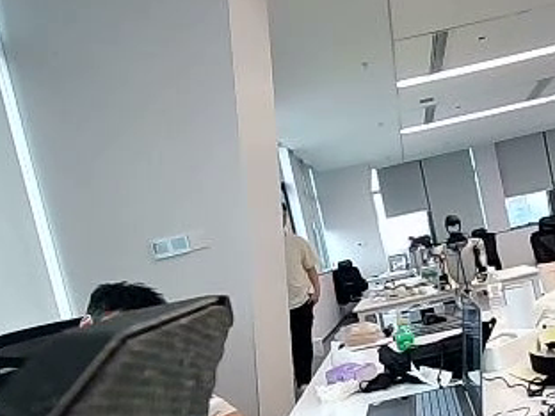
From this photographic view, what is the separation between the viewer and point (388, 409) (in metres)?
1.175

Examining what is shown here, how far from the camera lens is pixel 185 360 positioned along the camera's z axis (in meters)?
0.086

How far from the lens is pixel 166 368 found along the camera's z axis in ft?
0.266

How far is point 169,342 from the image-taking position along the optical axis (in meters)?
0.082
